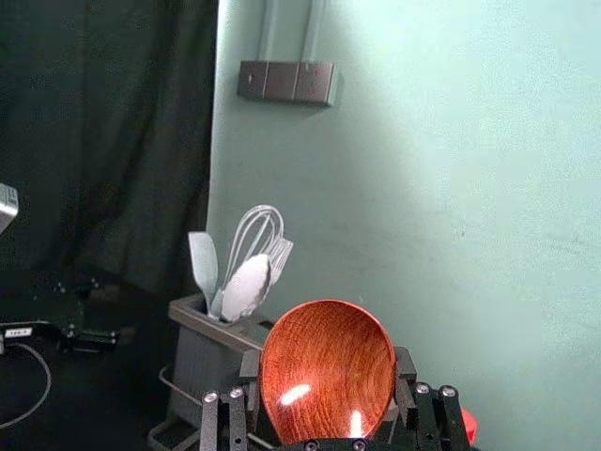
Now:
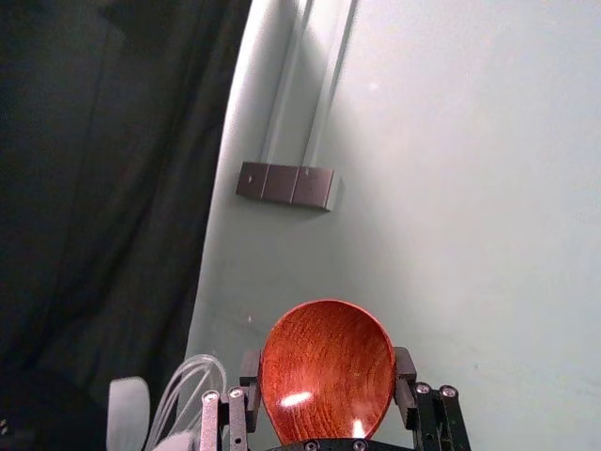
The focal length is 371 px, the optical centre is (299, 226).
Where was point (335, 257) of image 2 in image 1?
[337, 150]
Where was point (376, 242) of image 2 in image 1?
[375, 133]
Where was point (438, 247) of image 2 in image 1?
[432, 134]
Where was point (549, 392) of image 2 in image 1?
[521, 249]
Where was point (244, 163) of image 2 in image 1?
[242, 63]
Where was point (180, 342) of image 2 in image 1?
hidden
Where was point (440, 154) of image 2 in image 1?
[437, 42]
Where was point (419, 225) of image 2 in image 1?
[415, 115]
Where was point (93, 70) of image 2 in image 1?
out of view
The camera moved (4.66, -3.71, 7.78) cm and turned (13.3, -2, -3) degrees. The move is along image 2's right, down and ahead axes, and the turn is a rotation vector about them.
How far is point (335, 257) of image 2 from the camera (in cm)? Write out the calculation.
Match in image 1: (337, 150)
Lens distortion: small
With the camera's turn undone = (337, 150) rotated by (-13.3, 2, 3) degrees = (351, 239)
Parallax in y = 239 - 257 = -18 px
Pixels from centre = 239 - 226 = 13 px
Depth = (focal length × move down - pixels from centre × move ahead) / parallax = (371 × (-3.71) - 13 × 7.78) / (-18) = (-1376.41 - 101.14) / (-18) = -1477.55 / (-18) = 82.1 cm
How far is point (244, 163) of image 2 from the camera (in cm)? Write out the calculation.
Match in image 1: (242, 63)
Lens distortion: small
With the camera's turn undone = (242, 63) rotated by (-13.3, 2, 3) degrees = (265, 156)
Parallax in x = 265 - 244 = 21 px
Pixels from centre = 265 - 299 = -34 px
Depth = (focal length × move right - pixels from centre × move ahead) / parallax = (371 × 4.66 - (-34) × 7.78) / 21 = (1728.86 - (-264.52)) / 21 = 1993.38 / 21 = 94.9 cm
